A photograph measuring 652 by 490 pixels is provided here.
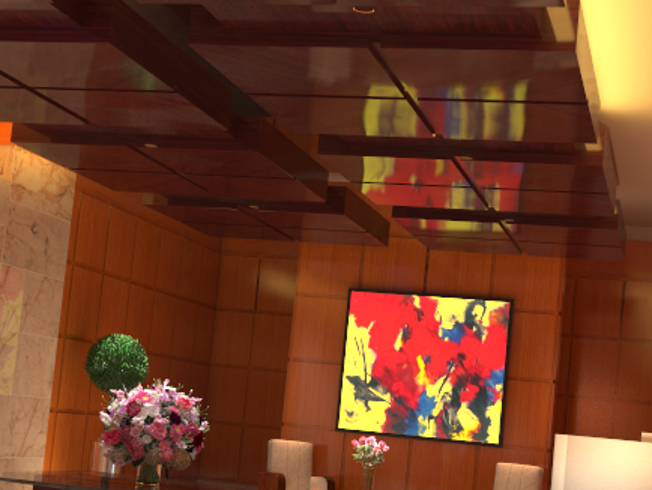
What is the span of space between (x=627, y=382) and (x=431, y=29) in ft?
36.4

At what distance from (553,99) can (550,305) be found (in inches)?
307

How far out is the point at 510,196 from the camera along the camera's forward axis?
1135 cm

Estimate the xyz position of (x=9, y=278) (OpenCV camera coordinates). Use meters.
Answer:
(-2.95, 0.32, 12.36)

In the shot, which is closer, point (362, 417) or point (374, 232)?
point (374, 232)

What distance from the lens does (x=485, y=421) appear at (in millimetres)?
15503

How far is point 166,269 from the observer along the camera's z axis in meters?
17.0

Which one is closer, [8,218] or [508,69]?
[508,69]

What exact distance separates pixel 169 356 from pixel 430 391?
12.0ft

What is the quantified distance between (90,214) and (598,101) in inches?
288

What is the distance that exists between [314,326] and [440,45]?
9299 millimetres

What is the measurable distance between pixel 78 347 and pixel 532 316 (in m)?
5.25

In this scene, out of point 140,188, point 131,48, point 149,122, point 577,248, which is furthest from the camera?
point 577,248

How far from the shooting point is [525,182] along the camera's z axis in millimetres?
10692

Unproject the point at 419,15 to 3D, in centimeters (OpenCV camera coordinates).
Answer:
(49, -119, 698)

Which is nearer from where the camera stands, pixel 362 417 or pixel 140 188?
pixel 140 188

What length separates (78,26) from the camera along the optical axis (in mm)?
7767

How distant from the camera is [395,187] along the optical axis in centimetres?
1143

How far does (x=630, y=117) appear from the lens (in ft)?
39.3

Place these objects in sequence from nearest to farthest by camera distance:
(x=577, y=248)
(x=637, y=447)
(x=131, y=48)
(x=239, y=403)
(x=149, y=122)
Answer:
(x=637, y=447) < (x=131, y=48) < (x=149, y=122) < (x=577, y=248) < (x=239, y=403)

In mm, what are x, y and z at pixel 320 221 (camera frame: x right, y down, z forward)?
(-56, -238, 13826)

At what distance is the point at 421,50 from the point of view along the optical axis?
7.27 m

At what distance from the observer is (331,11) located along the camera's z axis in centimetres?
704
